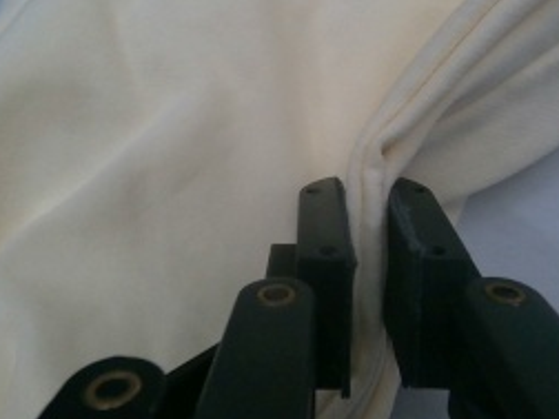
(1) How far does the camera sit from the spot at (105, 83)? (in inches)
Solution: 6.2 in
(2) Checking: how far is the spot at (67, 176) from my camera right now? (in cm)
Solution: 14.9 cm
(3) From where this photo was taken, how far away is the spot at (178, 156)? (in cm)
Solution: 12.8 cm
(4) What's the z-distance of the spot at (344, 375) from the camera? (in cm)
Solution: 7.7 cm
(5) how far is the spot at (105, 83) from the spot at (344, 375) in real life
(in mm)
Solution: 124 mm
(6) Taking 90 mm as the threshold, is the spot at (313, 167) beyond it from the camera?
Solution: Yes
